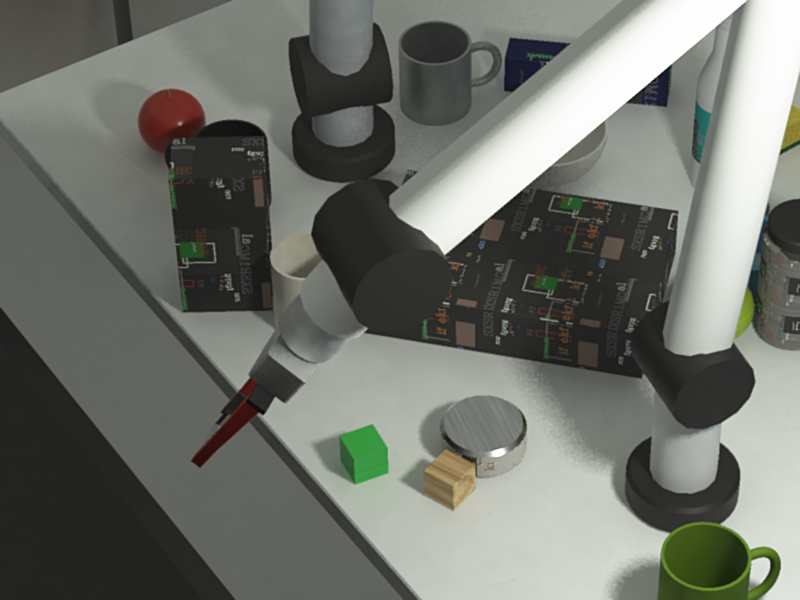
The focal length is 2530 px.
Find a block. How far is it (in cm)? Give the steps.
Position in the image: (364, 454)
Opposite edges: (356, 429), (372, 478)
Apparent span = sqrt((372 - 356)^2 + (478 - 429)^2) = 52 px
Physical span ≈ 5.1 cm
Depth = focal length * physical span / apparent span = 2530 * 5.1 / 52 = 248.1 cm
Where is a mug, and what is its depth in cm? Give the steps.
Position in the image: (711, 565)
Opposite edges: (660, 561), (780, 561)
Apparent span = 780 - 660 = 120 px
Physical span ≈ 10.9 cm
Depth = focal length * physical span / apparent span = 2530 * 10.9 / 120 = 229.8 cm
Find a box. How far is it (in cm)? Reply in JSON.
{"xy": [555, 281], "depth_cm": 257.4}
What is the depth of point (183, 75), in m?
2.94
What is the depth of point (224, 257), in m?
2.59
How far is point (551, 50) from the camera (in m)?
2.88
